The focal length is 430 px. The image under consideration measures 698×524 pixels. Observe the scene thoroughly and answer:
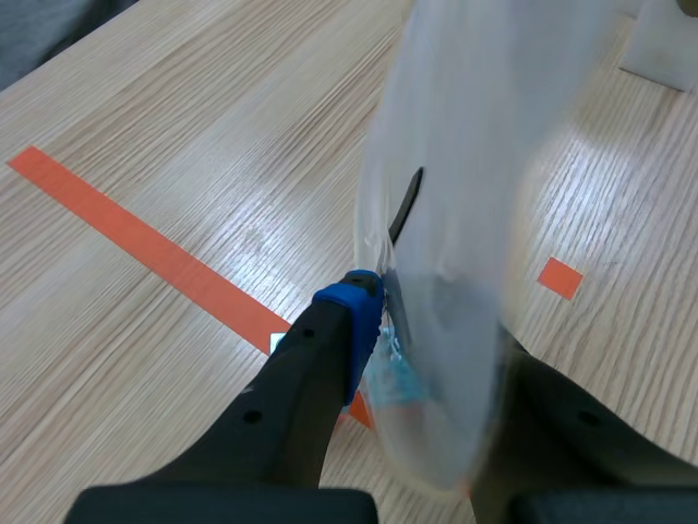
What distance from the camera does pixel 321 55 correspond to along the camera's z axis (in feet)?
1.082

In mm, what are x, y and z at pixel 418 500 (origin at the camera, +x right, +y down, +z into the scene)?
(29, 103, 191)

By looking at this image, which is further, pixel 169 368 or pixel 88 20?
pixel 88 20

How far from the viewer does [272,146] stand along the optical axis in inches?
11.38

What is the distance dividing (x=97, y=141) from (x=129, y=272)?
11.4 cm

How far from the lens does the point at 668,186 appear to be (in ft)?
0.868

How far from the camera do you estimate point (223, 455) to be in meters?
0.064

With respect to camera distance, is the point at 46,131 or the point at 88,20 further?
the point at 88,20

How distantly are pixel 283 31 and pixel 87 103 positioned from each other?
0.160 m

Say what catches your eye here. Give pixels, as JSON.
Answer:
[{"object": "leaf card", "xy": [480, 164]}]

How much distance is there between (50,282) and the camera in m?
0.247

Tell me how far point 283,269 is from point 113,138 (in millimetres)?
166

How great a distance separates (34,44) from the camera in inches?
16.05

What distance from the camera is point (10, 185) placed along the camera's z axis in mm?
282

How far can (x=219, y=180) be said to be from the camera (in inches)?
10.92

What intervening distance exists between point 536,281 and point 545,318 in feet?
0.072

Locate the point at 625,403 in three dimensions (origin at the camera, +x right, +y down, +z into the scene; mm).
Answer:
(133, 65, 207)

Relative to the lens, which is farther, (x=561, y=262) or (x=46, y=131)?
(x=46, y=131)
